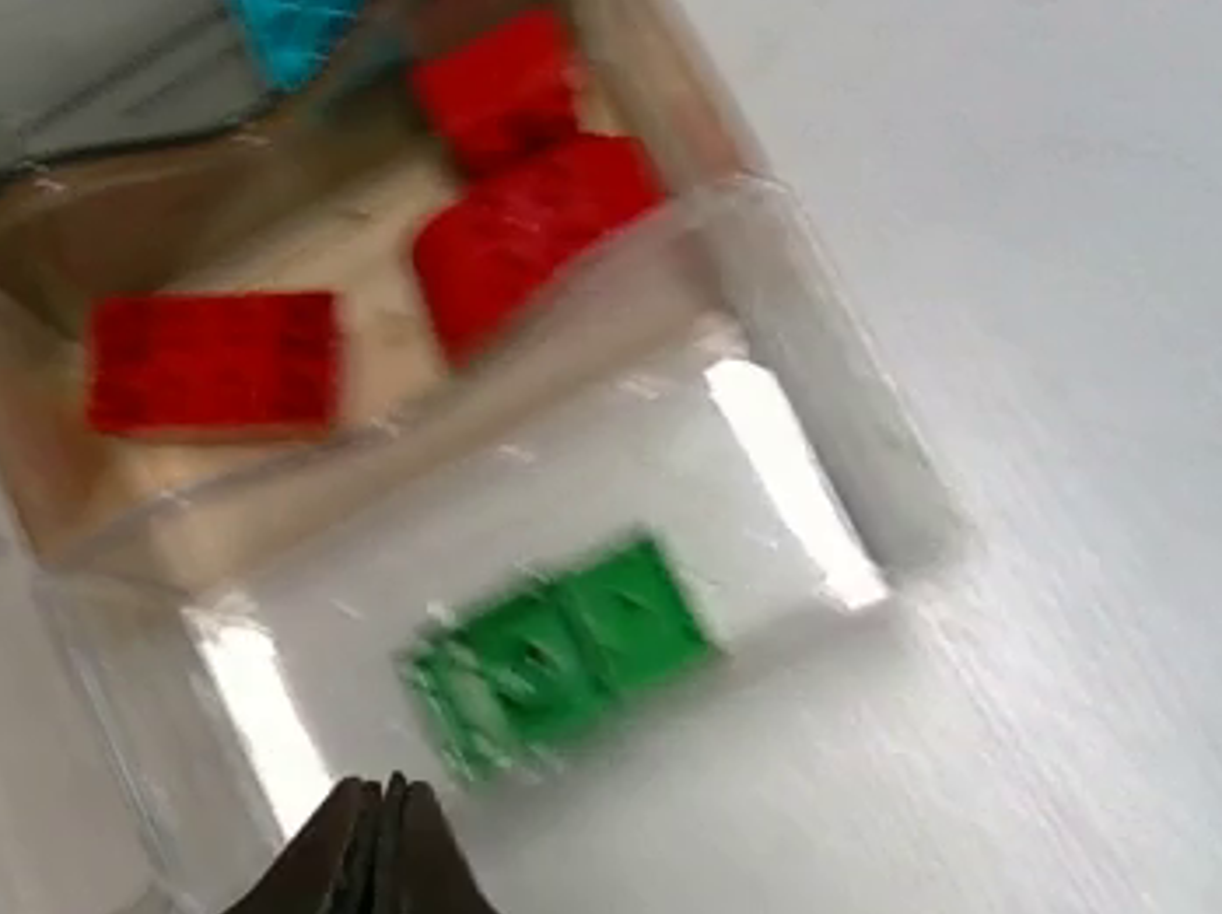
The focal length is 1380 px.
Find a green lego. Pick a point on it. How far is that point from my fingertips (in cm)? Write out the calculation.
Where the fingertips would meet: pixel (383, 815), depth ≈ 14.9 cm
Green lego: pixel (547, 653), depth ≈ 28.4 cm
Ahead = object depth − fingertip depth = 28.4 − 14.9 = 13.5 cm
Right of the fingertips ≈ 2.8 cm
Down from the fingertips ≈ -1.8 cm
Distance = √(ahead² + right² + down²) = √(13.5² + 2.8² + (-1.8)²) = 13.9 cm
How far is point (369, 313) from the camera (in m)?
0.34
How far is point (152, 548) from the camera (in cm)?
31.9
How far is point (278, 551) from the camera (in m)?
0.33
